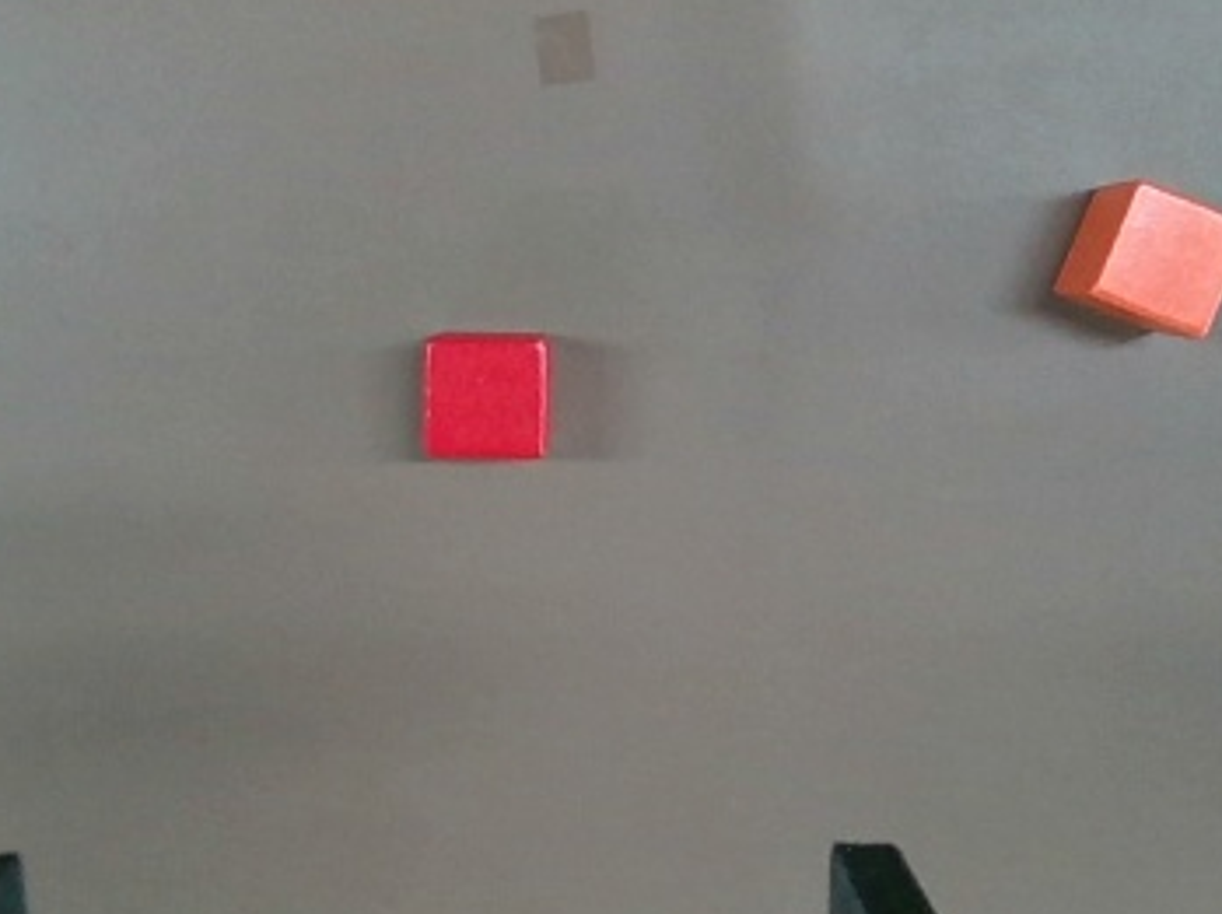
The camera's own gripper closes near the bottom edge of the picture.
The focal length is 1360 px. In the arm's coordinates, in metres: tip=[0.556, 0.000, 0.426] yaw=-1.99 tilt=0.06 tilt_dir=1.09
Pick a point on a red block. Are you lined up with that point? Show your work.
Red block: at (484, 379)
Where the gripper would land: (564, 419)
Error right in the picture ≈ -0.031 m
Error up in the picture ≈ 0.022 m
Picture right, in the arm's axes = (cos(yaw), sin(yaw)) = (cos(-1.99), sin(-1.99)) = (-0.407, -0.913)
Picture up, in the arm's axes = (-sin(yaw), cos(yaw)) = (0.913, -0.407)
Move = error right × picture right + error up × picture up = -0.031 × (-0.407, -0.913) + 0.022 × (0.913, -0.407) = (0.033, 0.019) m
New position = tip + move = (0.556, 0.000) + (0.033, 0.019) = (0.589, 0.019) m
Length of the move = √(0.033² + 0.019²) = 0.038 m
Lined up (within 0.02 m)? 0.038 ≥ 0.02, so no
